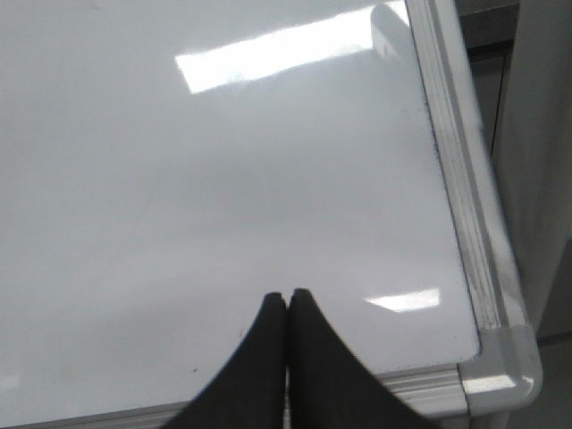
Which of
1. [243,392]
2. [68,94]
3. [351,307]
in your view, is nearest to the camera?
[243,392]

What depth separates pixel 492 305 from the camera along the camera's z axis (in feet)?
0.59

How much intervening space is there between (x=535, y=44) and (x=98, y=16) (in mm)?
190

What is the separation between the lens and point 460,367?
0.18m

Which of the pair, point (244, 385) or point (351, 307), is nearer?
point (244, 385)

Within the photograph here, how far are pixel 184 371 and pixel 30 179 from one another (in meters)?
0.12

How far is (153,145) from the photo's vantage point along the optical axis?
0.21 meters

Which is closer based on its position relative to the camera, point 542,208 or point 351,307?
point 542,208

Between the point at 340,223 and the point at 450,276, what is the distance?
0.165ft

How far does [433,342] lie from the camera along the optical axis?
0.18 meters

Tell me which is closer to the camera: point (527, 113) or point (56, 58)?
point (527, 113)

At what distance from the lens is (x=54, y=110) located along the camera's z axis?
211 mm

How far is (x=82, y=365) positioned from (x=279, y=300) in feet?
0.44

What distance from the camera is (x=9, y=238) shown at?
0.20 meters

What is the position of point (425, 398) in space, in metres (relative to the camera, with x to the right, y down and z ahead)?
(0.054, 0.077, 0.176)

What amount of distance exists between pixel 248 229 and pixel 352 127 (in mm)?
66

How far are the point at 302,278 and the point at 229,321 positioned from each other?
0.122 ft

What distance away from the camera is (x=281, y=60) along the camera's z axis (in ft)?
0.68

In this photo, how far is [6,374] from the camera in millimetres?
197

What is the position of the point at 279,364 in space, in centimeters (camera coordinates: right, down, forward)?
(-0.2, 2.9, 8.0)

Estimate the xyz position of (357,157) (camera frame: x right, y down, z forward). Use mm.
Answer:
(31, -21, 197)

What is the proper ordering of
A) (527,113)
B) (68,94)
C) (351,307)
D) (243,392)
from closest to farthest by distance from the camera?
1. (243,392)
2. (527,113)
3. (351,307)
4. (68,94)

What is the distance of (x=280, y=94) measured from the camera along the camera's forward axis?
0.20 metres
